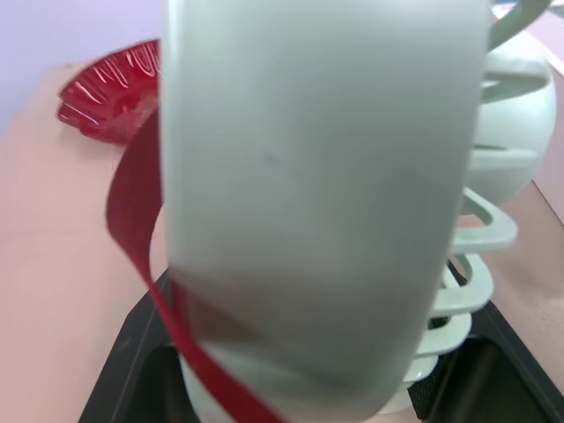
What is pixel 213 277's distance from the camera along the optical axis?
6.0 cm

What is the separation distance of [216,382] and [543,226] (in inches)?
11.41

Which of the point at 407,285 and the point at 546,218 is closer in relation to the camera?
the point at 407,285

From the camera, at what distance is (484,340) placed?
2.44 inches

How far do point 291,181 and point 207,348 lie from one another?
0.037 meters

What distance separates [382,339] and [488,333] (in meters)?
0.019

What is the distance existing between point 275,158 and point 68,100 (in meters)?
0.434

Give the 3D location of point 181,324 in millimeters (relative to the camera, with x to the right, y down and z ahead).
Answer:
(-20, 22, 67)

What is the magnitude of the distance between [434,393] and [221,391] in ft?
0.138

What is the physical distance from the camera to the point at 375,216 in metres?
0.055

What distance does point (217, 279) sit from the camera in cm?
6.1

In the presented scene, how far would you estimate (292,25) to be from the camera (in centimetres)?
4.8

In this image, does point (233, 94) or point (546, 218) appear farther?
point (546, 218)

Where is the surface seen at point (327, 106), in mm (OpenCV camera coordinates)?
(6, -15, 50)

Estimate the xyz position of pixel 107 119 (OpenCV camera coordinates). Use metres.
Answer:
(-0.208, -0.108, 0.405)

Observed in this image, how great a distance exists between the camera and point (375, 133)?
5.1cm

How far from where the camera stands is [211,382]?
0.222 ft

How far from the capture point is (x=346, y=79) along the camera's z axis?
4.9 centimetres

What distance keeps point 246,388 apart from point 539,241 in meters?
0.271

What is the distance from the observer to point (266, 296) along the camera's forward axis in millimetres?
60

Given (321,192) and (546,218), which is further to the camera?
(546,218)
